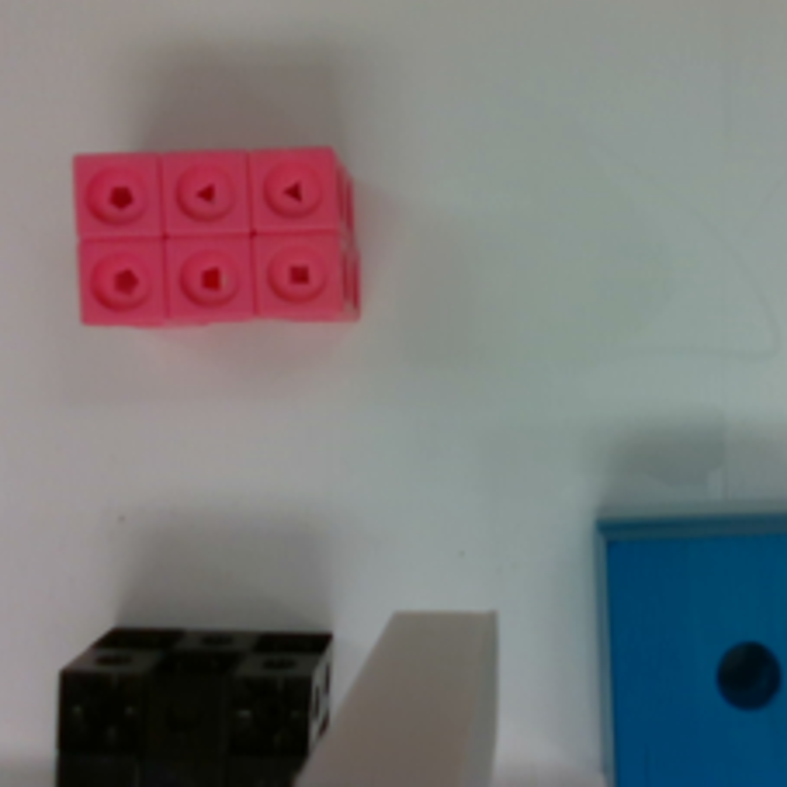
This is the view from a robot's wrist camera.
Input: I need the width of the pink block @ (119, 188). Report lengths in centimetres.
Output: 1.8 cm
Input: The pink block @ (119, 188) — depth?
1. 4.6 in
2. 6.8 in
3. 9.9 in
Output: 3
